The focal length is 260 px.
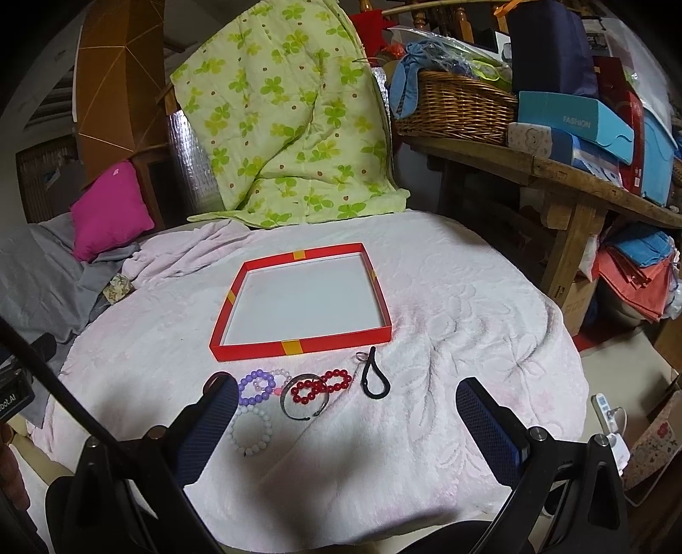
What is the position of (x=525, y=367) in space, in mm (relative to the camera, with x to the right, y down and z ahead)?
(246, 93, 290)

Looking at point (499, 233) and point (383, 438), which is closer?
point (383, 438)

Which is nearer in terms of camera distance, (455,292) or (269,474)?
(269,474)

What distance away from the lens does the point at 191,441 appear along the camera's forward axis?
0.06 meters

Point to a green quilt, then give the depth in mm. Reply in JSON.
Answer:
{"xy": [290, 128], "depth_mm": 846}

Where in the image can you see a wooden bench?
[576, 179]

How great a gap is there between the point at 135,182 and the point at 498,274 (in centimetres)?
124.6

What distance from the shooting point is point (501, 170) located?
430mm

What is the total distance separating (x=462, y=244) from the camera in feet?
1.92

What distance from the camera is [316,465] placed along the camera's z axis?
0.775ft

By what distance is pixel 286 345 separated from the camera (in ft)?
1.13

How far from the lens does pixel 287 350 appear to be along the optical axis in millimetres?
349

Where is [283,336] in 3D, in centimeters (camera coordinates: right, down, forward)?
(-9.4, 5.4, 38.5)

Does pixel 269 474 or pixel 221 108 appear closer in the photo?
pixel 269 474

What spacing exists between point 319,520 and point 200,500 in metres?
0.14

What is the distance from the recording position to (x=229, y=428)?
270mm

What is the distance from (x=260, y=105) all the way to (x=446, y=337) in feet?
3.38

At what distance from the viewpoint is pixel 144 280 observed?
0.66 meters

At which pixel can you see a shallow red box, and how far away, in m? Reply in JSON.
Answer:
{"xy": [299, 346], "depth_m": 0.347}

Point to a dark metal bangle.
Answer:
(305, 411)

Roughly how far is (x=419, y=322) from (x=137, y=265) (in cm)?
86.6

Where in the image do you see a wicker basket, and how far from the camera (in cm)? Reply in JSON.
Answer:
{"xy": [456, 111], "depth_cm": 55.3}
